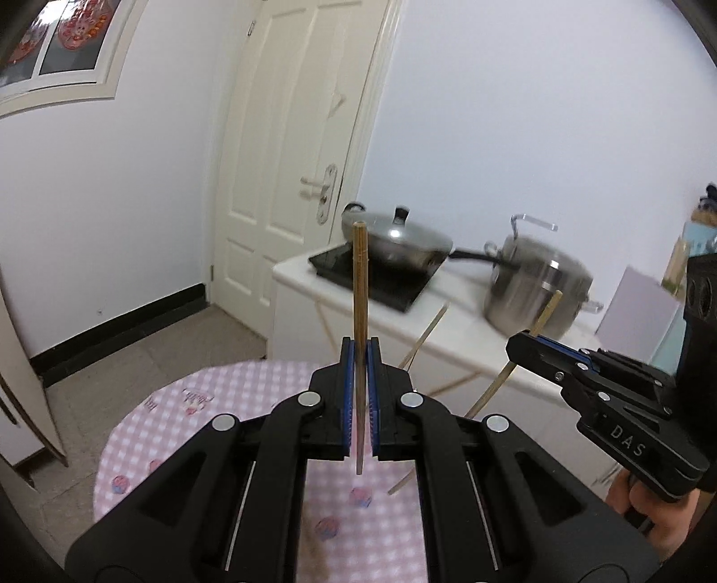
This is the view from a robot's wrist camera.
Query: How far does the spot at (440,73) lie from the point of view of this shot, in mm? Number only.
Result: 768
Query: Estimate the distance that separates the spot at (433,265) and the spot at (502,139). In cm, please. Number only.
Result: 52.4
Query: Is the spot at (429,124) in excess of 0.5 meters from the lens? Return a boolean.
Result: true
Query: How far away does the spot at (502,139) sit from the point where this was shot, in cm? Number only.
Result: 75.9
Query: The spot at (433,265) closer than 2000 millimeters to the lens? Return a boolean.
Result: true
